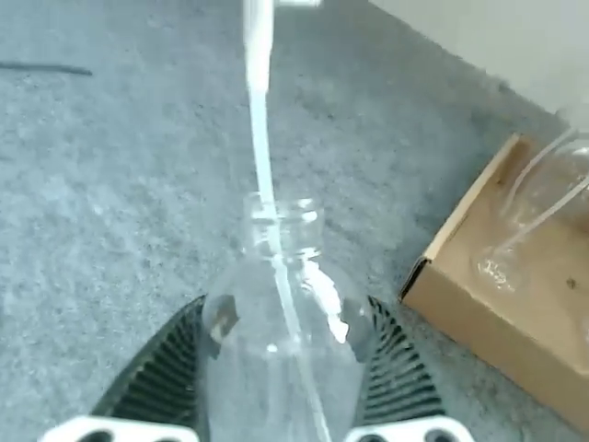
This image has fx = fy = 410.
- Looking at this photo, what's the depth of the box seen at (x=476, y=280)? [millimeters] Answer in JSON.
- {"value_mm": 255}
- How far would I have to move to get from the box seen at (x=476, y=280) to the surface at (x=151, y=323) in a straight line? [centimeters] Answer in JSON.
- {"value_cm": 18.8}
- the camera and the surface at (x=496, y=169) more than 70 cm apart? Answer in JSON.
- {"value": false}
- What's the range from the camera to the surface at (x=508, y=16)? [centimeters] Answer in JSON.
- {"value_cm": 40.0}
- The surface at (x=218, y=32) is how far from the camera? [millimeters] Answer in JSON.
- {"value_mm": 403}
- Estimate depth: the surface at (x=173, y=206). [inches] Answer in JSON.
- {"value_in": 10.1}
